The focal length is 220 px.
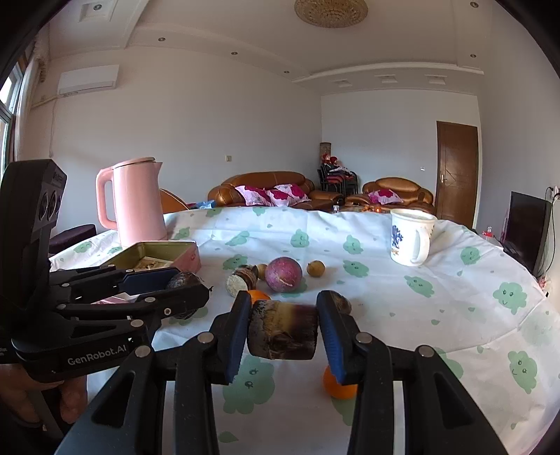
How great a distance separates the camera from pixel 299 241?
1.617 feet

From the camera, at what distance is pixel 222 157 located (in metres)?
2.86

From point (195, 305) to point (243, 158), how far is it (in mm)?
3308

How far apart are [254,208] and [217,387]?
0.47 metres

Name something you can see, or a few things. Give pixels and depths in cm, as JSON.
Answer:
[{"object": "table", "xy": [455, 315], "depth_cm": 20.6}]

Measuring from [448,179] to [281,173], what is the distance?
3.14 meters

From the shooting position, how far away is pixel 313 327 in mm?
104

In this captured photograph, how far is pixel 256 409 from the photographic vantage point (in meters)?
0.13

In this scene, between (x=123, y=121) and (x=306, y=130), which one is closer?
(x=123, y=121)

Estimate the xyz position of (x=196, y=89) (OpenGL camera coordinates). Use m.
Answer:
(-1.192, 2.098, -2.239)

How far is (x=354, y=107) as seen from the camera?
378.4 centimetres

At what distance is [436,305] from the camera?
236mm

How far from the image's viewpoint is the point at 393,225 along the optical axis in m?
0.38

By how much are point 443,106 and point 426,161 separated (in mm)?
1263

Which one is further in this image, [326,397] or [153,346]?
[153,346]

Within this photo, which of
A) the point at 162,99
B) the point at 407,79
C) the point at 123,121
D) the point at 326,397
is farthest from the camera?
the point at 407,79

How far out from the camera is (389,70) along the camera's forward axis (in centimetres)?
243.5

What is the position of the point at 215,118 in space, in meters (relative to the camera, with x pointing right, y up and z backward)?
(-0.964, 1.756, -2.600)
